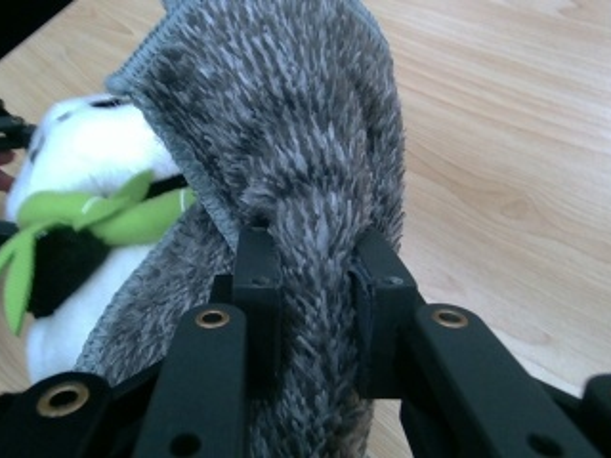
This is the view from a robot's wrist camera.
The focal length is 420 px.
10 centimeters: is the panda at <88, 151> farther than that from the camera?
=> yep
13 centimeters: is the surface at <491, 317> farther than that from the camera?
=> yep
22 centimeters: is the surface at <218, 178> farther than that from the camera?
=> nope
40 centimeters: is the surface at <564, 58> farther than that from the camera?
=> nope
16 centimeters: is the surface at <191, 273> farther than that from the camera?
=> nope
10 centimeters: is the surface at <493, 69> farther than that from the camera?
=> yep
